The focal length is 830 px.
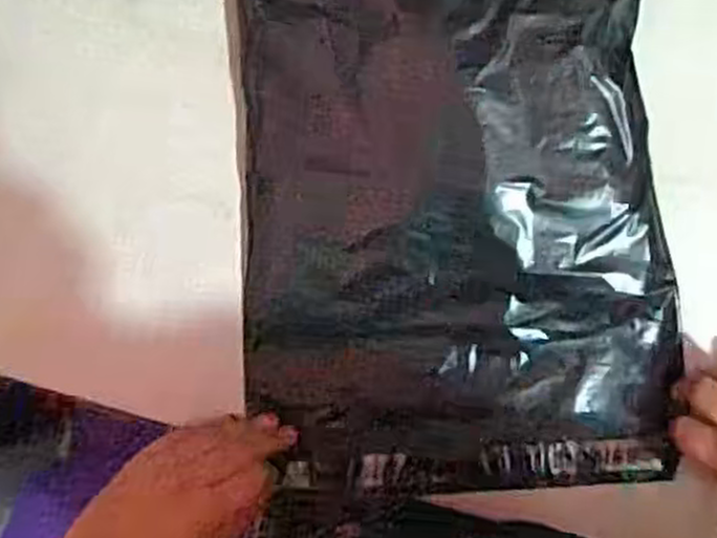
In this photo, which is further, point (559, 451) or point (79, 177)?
point (79, 177)

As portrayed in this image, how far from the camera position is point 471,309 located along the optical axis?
56.4cm

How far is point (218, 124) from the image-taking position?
24.44 inches

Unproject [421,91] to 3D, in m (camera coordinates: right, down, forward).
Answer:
(0.043, -0.118, 0.542)

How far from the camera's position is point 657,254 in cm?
54.7

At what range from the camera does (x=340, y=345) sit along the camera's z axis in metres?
0.576

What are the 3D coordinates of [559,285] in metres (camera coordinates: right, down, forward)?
(0.135, 0.011, 0.548)

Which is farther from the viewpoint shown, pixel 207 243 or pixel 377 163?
pixel 207 243

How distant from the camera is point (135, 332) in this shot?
0.639 metres

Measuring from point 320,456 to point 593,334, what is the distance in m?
0.203

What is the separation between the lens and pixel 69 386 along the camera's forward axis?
0.632 meters

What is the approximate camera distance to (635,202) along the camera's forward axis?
53.7 cm

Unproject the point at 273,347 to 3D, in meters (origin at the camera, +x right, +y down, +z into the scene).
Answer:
(-0.056, 0.052, 0.579)

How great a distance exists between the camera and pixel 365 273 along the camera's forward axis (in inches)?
22.44

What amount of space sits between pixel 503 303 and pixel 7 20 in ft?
1.320

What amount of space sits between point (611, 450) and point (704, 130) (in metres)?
0.269

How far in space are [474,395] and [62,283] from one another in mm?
312

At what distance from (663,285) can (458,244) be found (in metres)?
0.143

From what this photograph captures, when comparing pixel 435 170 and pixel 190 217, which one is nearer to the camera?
pixel 435 170

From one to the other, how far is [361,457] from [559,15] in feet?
1.060

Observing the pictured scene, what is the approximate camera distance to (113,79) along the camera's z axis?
24.11 inches
